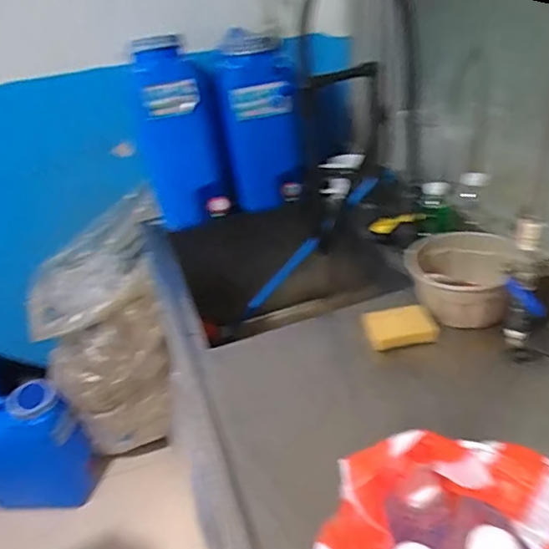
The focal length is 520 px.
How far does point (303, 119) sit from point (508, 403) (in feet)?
2.589

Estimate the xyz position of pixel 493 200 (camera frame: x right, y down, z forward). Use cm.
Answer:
(47.1, -16.0, 111.6)

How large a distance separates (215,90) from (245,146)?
153 millimetres

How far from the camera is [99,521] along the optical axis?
5.639ft

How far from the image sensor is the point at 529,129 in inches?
41.97

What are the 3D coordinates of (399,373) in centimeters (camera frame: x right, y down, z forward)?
(20.9, 16.4, 86.5)

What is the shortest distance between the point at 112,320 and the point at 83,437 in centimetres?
47.5

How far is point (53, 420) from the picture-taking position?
5.227ft

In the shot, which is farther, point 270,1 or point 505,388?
point 270,1

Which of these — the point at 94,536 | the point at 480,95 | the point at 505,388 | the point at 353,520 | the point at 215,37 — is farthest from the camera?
the point at 94,536

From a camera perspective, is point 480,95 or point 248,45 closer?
point 480,95

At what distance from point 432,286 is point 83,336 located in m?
1.019

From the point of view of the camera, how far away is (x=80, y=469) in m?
1.789

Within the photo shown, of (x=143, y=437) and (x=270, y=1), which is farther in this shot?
(x=143, y=437)

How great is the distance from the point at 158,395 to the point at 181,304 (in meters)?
0.686

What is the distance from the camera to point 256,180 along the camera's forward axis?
1.335 metres

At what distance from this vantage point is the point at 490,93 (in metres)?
1.088

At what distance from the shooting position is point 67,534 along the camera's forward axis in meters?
1.693

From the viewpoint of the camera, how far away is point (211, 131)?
1310mm

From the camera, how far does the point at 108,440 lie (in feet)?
5.638

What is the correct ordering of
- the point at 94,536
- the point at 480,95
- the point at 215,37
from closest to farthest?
the point at 480,95 < the point at 215,37 < the point at 94,536

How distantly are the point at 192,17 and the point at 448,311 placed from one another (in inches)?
38.27

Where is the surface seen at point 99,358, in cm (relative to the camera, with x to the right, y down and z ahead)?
(-50.3, 24.3, 150.5)
